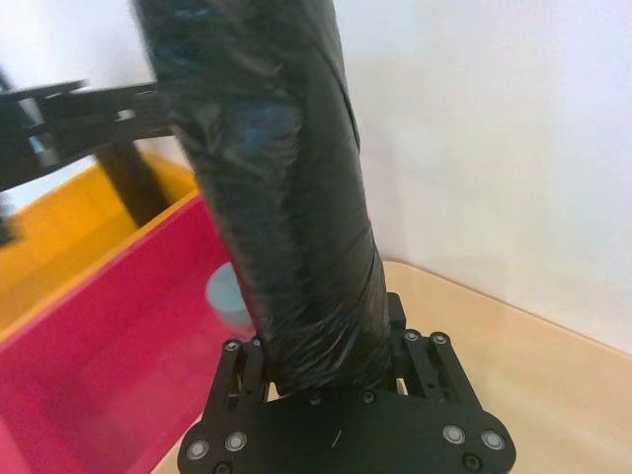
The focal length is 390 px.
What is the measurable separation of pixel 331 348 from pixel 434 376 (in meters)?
0.04

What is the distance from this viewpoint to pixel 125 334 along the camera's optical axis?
371 millimetres

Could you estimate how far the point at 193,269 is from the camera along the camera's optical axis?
1.357 ft

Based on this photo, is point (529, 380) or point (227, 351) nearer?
point (227, 351)

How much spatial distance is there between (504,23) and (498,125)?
1.75 inches

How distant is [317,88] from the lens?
3.42 inches

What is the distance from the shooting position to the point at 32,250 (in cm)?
44.6

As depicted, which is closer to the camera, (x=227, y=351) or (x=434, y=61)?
(x=227, y=351)

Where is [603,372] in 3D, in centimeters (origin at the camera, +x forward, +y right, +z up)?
(22.4, 16.7, -7.9)

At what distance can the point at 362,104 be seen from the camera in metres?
0.22

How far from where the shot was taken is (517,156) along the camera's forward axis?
0.598ft

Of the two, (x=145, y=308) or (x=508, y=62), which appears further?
(x=145, y=308)

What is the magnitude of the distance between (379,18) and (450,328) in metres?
0.21

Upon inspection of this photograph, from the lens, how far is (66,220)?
0.46 m

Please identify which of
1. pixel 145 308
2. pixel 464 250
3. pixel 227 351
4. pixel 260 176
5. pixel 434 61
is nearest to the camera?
pixel 260 176

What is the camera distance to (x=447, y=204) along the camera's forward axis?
232mm

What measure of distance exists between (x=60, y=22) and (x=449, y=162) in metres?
0.44

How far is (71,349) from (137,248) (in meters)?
0.10

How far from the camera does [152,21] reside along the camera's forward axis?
7.5cm

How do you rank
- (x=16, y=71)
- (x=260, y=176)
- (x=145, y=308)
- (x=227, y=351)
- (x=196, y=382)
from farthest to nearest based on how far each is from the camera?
(x=16, y=71), (x=145, y=308), (x=196, y=382), (x=227, y=351), (x=260, y=176)

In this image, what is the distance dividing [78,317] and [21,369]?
0.05 m

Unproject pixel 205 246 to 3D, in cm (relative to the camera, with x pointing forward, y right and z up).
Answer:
(41.7, -12.0, -1.0)

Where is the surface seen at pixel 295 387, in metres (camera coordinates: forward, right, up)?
(0.130, -0.007, -0.051)
